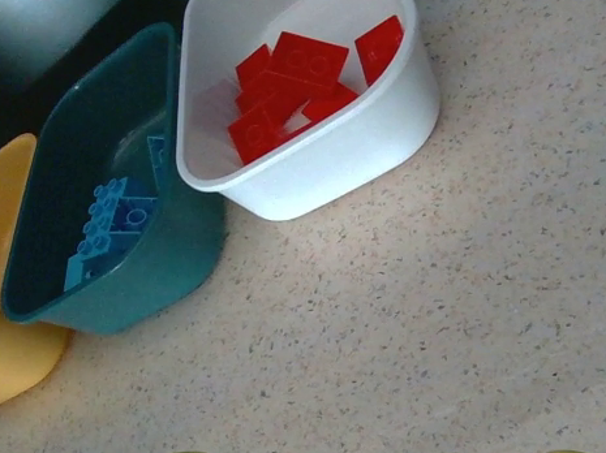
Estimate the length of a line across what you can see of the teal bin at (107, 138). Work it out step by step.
Actual size: about 24.4 cm
Opposite edges: (97, 332), (167, 24)
Size in the image = sqrt((167 - 97)^2 + (332 - 24)^2) = 316 px
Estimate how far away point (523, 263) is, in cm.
24.1
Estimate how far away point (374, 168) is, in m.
0.29
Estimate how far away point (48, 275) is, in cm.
38.5
